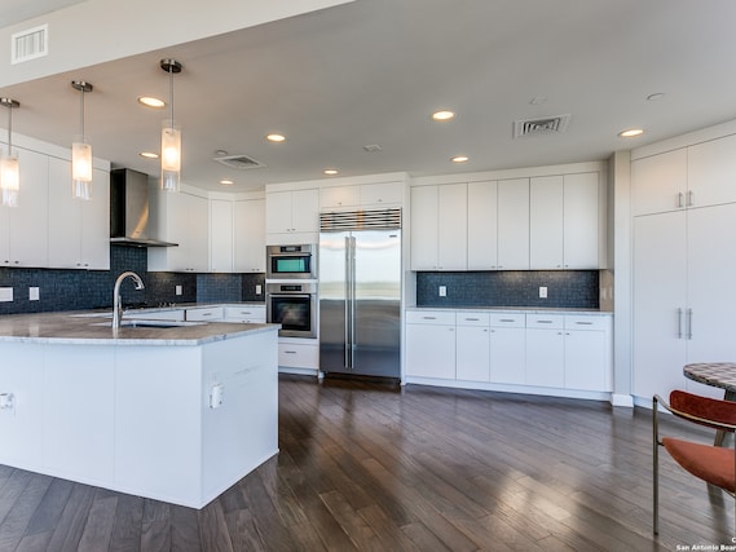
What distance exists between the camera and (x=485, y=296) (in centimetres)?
499

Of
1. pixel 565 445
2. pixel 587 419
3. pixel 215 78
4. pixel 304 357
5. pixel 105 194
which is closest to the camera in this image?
pixel 215 78

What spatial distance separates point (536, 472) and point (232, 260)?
15.5ft

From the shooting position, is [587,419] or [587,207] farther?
[587,207]

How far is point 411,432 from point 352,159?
8.92 feet

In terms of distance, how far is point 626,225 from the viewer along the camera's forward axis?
154 inches

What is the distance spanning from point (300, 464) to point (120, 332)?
1.37m

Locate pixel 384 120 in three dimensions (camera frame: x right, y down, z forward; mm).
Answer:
(134, -1226, 3166)

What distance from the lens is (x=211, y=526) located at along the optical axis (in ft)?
6.45

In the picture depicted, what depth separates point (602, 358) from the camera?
4008 millimetres

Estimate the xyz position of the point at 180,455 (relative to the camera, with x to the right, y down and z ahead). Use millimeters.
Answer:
(-1010, 969, 2174)

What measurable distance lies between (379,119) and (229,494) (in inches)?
108

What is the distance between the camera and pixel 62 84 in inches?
99.3

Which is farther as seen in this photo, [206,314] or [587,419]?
[206,314]

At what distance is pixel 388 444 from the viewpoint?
2.95 m

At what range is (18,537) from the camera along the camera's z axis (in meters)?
1.89

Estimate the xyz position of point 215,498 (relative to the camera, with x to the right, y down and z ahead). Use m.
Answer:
(-0.84, 1.22, 2.22)

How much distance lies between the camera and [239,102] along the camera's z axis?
2.81 meters

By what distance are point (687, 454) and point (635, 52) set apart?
2073 millimetres

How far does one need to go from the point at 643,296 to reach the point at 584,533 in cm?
267

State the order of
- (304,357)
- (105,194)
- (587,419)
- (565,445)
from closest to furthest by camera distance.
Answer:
(565,445), (587,419), (105,194), (304,357)

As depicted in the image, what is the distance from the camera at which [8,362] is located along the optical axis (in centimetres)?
262
